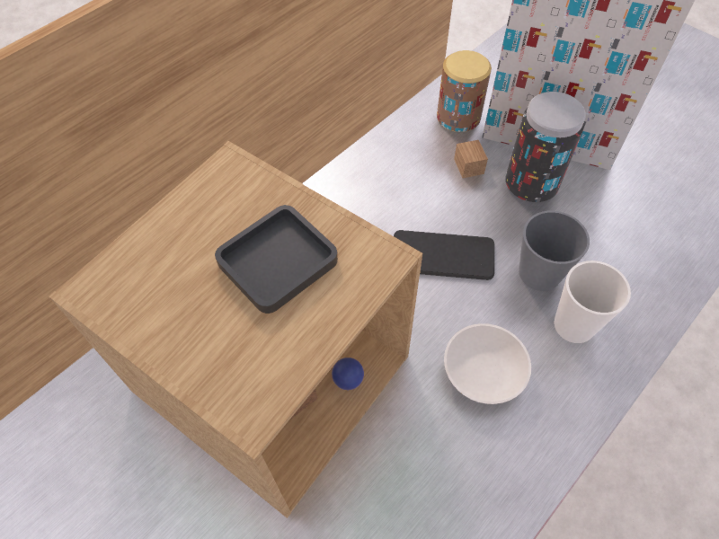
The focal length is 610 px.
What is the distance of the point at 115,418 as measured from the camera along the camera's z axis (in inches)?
29.79

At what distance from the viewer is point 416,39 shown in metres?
1.514

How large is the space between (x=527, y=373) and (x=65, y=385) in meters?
0.582

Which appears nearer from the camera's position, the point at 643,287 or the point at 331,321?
the point at 331,321

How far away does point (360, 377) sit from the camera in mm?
745

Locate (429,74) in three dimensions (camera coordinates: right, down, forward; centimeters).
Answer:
(18.9, -53.1, 166.7)

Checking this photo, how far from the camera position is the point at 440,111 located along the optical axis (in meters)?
0.998

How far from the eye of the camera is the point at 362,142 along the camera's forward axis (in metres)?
1.003

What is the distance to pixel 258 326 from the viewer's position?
554mm

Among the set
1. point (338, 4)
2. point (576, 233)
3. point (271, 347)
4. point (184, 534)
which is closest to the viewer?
point (271, 347)

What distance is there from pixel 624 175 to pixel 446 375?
45.0cm

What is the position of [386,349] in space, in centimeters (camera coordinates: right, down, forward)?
(3.6, 10.3, 79.6)

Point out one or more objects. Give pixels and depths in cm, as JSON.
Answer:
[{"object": "tray", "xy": [276, 258], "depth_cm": 59.0}, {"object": "bowl", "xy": [487, 364], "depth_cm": 78.6}, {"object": "cup", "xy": [551, 244], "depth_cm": 85.4}, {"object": "block", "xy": [470, 158], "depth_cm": 93.6}]

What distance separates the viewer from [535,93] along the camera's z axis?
89.9cm

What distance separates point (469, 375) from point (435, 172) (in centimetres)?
34.4

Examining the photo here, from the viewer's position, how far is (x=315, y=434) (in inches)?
28.98

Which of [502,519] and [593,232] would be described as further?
[593,232]

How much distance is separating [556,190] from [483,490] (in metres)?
0.458
